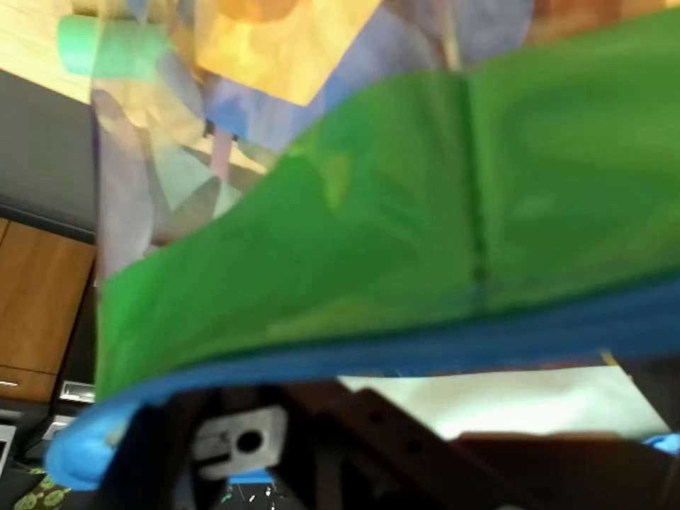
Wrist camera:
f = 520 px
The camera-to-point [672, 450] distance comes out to 21.9 centimeters.
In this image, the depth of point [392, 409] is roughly 9.2 centimeters.
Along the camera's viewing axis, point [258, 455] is 11.5 centimeters out.
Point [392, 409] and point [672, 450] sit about 19.6 centimeters from each other.
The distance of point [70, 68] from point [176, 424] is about 32.5 centimeters.
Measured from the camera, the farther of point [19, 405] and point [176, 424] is point [19, 405].
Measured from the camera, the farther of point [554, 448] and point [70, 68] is point [70, 68].
